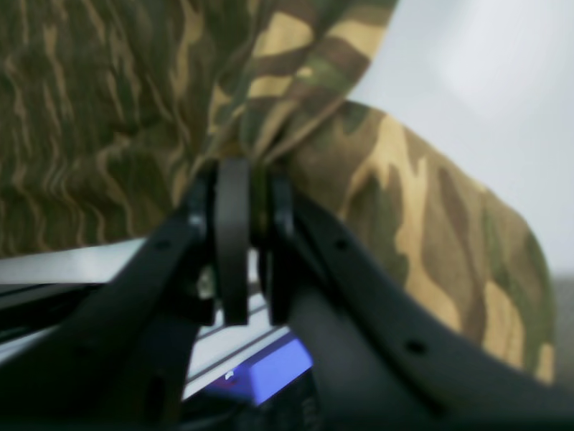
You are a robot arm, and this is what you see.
The real-world distance between the surface at x=409, y=87 and the surface at x=541, y=159 is approximately 7.0 centimeters.
The z-distance from the camera to the surface at x=541, y=159 is 19.5 centimeters.
The segment joining the surface at x=505, y=63 and the surface at x=488, y=170 has a length of 5.1 centimeters.
The estimated depth of the surface at x=505, y=63 from the camera is 19.4 centimeters.
Of the surface at x=110, y=190 and the surface at x=488, y=170, the one sitting further away is the surface at x=110, y=190.
From the camera's viewpoint, the farther of the surface at x=409, y=87 and the surface at x=134, y=308 is the surface at x=409, y=87.
From the lens, the surface at x=11, y=394 is about 4.7 centimeters away.
